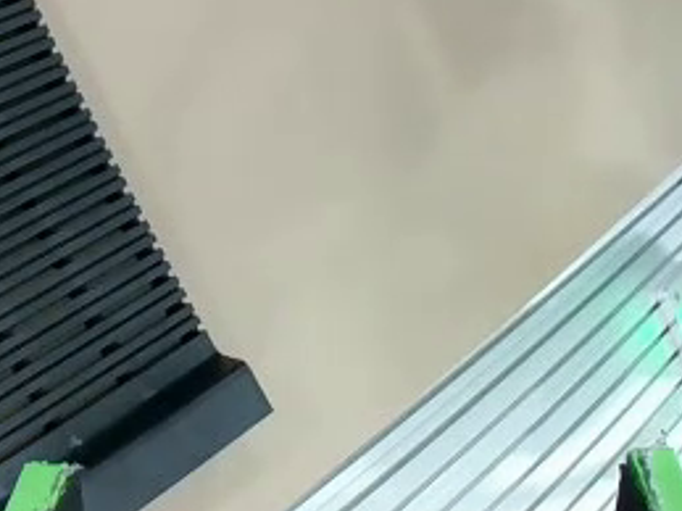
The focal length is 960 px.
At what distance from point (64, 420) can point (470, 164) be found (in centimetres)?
32.9

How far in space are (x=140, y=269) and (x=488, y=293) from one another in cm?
25.7

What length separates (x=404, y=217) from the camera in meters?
0.598

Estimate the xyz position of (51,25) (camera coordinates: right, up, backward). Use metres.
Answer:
(-0.154, 0.121, -0.480)

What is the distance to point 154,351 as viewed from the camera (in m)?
0.462

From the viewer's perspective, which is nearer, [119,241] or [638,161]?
[119,241]

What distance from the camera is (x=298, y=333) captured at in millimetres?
542

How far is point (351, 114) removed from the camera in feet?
1.921

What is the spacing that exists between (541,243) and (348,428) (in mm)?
209

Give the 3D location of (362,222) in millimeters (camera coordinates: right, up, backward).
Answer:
(13, 20, -579)

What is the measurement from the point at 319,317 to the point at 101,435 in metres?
0.159

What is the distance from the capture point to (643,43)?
2.550 ft

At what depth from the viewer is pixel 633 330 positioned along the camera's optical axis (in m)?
0.960

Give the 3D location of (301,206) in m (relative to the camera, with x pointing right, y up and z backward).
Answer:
(-0.023, 0.028, -0.556)

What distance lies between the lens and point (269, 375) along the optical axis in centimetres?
52.8

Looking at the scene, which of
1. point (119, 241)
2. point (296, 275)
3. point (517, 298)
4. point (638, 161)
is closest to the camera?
point (119, 241)

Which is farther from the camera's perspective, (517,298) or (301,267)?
(517,298)

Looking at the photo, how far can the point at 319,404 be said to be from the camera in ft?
1.783

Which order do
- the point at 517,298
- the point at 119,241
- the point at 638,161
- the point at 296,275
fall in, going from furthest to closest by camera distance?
the point at 638,161, the point at 517,298, the point at 296,275, the point at 119,241

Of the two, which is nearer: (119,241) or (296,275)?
(119,241)

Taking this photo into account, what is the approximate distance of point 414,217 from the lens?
0.604m

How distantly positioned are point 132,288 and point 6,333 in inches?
2.68

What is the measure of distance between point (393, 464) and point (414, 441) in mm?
29
